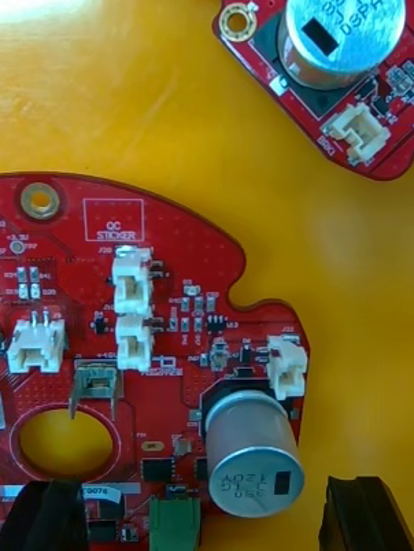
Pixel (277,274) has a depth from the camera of 11cm.
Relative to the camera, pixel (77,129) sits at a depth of 9cm.
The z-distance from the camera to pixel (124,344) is 9cm.
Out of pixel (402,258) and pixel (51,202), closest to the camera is pixel (51,202).
